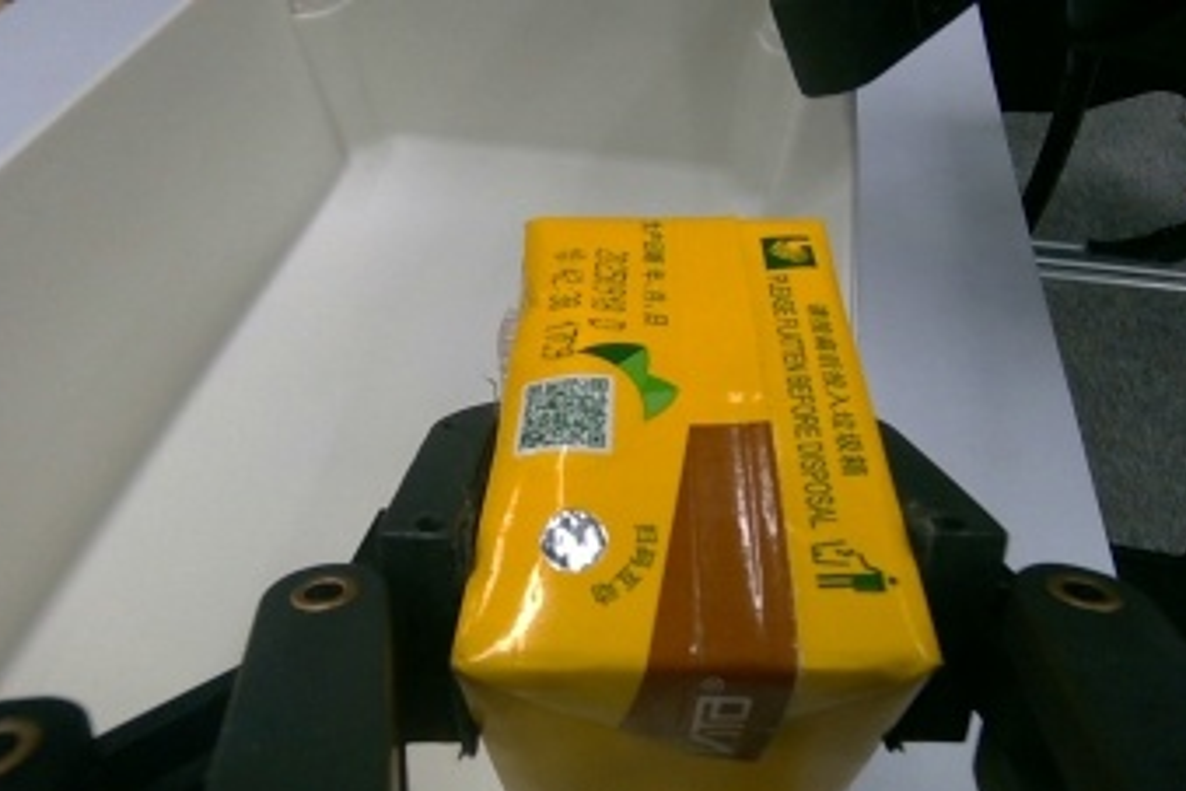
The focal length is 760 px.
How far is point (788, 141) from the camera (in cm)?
25.5
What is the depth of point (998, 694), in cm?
6.6
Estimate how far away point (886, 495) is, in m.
0.065
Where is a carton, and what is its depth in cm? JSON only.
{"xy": [690, 526], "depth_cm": 6.4}
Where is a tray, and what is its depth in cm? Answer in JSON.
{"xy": [43, 369], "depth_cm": 18.7}
